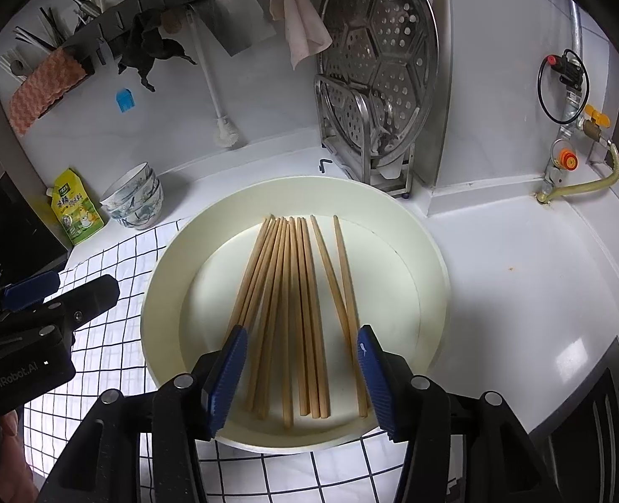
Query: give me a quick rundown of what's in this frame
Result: A robot gripper is over a large round cream basin with a bunch of wooden chopsticks in it, on a kitchen counter. Behind it are stacked bowls, a green and yellow pouch, a metal rack with a round perforated metal plate, and utensils and cloths on a wall rail. On the right there's a gas pipe with an orange-handled valve and a hose.
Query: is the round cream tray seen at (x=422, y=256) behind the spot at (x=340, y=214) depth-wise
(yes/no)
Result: No.
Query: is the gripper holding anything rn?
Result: No, its fingers are open with the chopsticks lying in the basin between and beyond them.
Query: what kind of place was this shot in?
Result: a kitchen, at the countertop
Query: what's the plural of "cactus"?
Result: cacti or cactuses
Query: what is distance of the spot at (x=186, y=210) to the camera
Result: About 443 mm from the camera.
